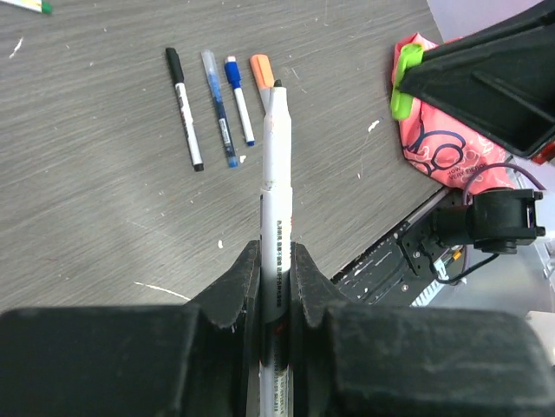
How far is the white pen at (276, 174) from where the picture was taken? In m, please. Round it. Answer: About 0.10 metres.
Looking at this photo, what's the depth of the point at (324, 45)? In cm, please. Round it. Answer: About 50 centimetres.
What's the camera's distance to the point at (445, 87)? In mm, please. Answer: About 183 millimetres.
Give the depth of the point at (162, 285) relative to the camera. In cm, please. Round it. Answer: About 35 centimetres.
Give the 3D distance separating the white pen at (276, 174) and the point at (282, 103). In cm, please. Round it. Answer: About 2 centimetres.
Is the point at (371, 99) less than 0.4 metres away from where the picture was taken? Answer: No.
